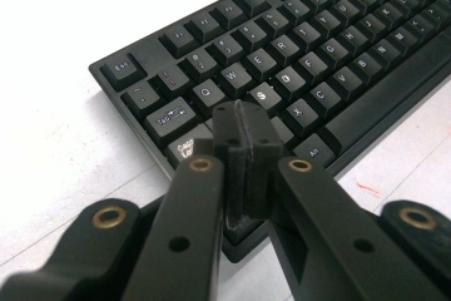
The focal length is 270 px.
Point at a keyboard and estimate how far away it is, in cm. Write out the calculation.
Pixel: (338, 62)
Edge pixels: (103, 89), (434, 87)
Size in the image = √((434 − 103)² + (89 − 87)²) = 331 px
Real size ≈ 19.4 cm
Distance = focal length × real size ÷ size in the image = 270 × 19.4 ÷ 331 = 15.8 cm
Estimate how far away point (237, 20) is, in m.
0.167
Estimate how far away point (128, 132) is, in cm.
15.3
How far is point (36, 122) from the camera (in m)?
0.150
